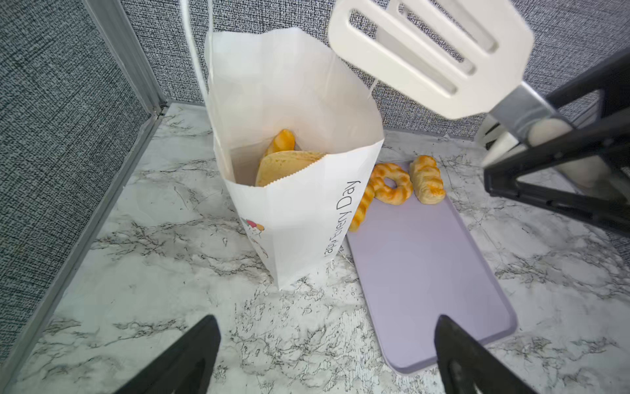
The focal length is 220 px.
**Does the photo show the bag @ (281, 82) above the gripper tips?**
Yes.

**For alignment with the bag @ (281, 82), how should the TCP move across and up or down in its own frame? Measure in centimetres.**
Go 5.8 centimetres to the left and 8.9 centimetres up.

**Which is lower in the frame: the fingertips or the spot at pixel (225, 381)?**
In the frame, the spot at pixel (225, 381) appears lower than the fingertips.

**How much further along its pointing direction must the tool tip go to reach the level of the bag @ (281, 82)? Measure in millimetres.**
About 290 millimetres.

